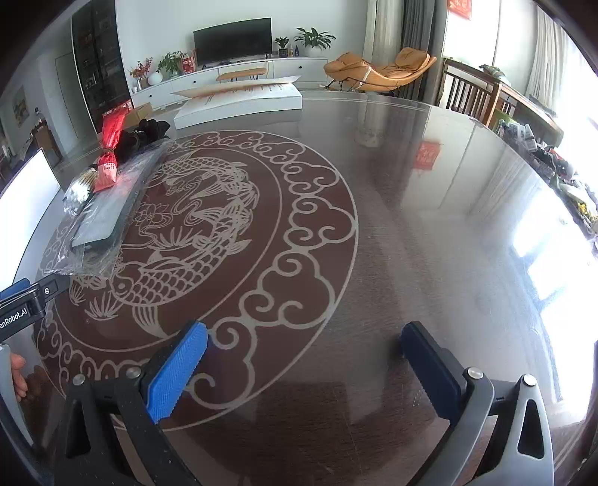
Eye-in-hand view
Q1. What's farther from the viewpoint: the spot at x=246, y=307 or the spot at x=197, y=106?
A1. the spot at x=197, y=106

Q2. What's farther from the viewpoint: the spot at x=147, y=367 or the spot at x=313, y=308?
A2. the spot at x=313, y=308

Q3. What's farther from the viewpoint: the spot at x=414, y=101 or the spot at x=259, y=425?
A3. the spot at x=414, y=101

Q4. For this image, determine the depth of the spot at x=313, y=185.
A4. 18.9 cm

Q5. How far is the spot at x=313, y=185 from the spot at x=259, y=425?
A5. 17.7 cm

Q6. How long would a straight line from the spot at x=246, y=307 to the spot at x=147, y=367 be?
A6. 6.7 cm

